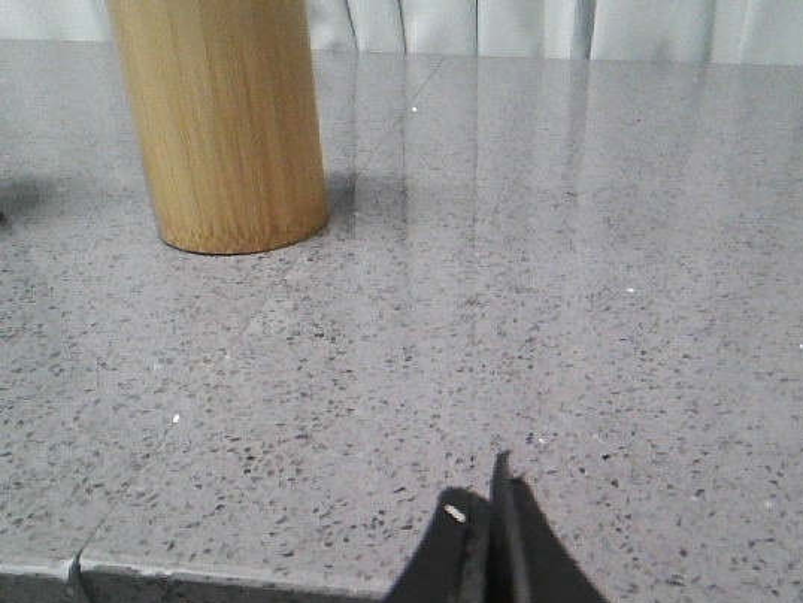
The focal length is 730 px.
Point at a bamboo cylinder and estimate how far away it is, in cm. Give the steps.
Position in the image: (217, 70)
Edges: (138, 130), (315, 112)
Apparent span = √((315 - 138)² + (130 - 112)²) = 178 px
Actual span ≈ 7.4 cm
Depth = focal length · actual span / apparent span = 730 · 7.4 / 178 = 30.3 cm
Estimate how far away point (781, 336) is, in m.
0.28
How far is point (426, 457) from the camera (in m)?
0.22
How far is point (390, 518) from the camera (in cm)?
19.8
